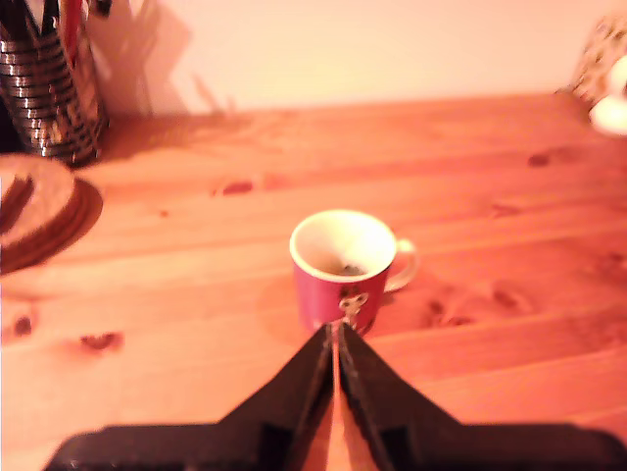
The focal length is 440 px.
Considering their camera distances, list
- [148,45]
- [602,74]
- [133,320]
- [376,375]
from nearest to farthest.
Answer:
[376,375] → [133,320] → [148,45] → [602,74]

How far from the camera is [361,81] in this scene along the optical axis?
0.721 meters

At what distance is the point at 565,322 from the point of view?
0.398 metres

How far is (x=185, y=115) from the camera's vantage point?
698 millimetres

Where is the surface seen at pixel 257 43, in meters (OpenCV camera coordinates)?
(-0.087, -0.289, 0.655)

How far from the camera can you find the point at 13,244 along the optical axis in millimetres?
414

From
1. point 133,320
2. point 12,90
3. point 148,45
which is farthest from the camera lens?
point 148,45

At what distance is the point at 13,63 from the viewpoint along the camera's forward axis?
0.476m

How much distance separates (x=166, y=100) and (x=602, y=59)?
70.1 cm

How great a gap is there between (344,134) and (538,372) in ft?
1.387

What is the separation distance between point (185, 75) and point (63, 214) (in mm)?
310

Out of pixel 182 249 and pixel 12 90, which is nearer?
pixel 182 249

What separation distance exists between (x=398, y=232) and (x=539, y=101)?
45.6 centimetres

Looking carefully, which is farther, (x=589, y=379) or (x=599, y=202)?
(x=599, y=202)

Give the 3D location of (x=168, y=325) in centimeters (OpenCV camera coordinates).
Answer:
(-12.8, 7.4, 38.5)

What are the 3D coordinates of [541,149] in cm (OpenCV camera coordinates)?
(32.1, -12.8, 63.4)

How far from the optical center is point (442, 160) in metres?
0.608

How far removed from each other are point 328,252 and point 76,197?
29.2 centimetres

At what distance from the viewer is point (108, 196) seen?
0.526 m

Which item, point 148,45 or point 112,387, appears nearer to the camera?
point 112,387

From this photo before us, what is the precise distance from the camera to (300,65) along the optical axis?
68.6cm

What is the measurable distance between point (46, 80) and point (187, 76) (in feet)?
0.686

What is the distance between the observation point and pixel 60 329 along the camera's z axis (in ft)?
1.242
